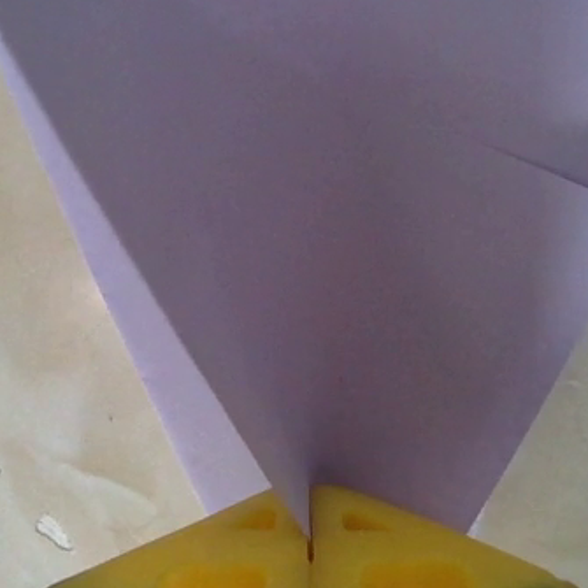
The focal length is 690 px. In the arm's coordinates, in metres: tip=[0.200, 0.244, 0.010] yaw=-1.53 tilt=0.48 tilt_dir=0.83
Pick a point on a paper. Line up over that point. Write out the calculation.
Paper: pixel (337, 150)
Spot straight below the gripper: (312, 515)
Error right in the picture ≈ 0.002 m
Error up in the picture ≈ 0.050 m
Picture right, in the arm's axes = (cos(yaw), sin(yaw)) = (cos(-1.53), sin(-1.53)) = (0.041, -0.999)
Picture up, in the arm's axes = (-sin(yaw), cos(yaw)) = (0.999, 0.041)
Move = error right × picture right + error up × picture up = 0.002 × (0.041, -0.999) + 0.050 × (0.999, 0.041) = (0.050, 0.000) m
New position = tip + move = (0.200, 0.244) + (0.050, 0.000) = (0.250, 0.244) m
Distance to move = √(0.050² + 0.000²) = 0.050 m
Lined up before the move (within 0.02 m)? 0.050 ≥ 0.02, so no
